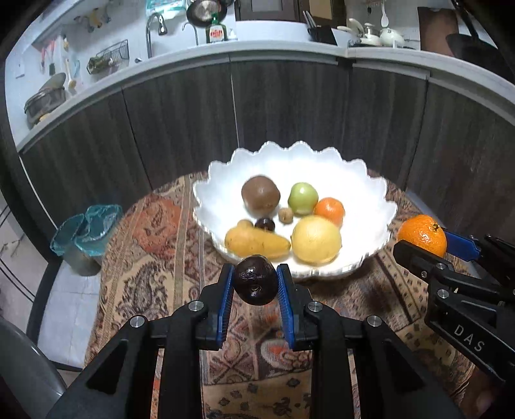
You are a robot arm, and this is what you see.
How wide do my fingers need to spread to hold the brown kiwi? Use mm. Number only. 53
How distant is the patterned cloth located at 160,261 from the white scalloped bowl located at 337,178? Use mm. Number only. 319
